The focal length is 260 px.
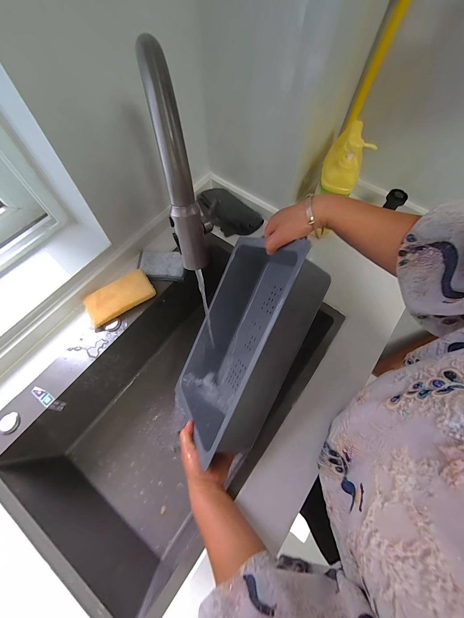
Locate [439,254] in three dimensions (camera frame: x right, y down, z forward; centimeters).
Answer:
(24.3, -6.3, 30.3)

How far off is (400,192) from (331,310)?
1.071 ft

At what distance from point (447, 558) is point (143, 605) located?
0.550 metres

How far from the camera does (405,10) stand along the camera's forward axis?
1.525 feet

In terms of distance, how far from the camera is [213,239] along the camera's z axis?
0.696 m

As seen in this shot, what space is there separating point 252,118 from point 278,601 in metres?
1.021

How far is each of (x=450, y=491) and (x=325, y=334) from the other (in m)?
0.427

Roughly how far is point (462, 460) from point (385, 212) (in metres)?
0.287

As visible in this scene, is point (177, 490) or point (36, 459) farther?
point (177, 490)

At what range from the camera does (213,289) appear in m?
0.764

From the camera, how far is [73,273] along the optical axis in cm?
58.1

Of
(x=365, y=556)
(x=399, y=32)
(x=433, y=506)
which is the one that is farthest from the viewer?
(x=399, y=32)

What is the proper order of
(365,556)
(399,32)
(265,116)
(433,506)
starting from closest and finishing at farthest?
(433,506), (365,556), (399,32), (265,116)

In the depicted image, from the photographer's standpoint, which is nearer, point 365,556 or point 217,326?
point 365,556

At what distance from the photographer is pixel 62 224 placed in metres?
0.594

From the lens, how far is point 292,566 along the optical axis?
318 millimetres

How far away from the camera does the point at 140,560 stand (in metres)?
0.533

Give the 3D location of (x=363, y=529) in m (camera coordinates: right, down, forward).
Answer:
(0.111, 0.186, 0.218)

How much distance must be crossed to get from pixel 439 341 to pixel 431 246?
0.117m

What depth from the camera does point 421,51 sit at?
0.483m

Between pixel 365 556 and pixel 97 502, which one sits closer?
pixel 365 556

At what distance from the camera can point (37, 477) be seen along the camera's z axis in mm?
521

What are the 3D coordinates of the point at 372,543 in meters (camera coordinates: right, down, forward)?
(0.111, 0.186, 0.205)
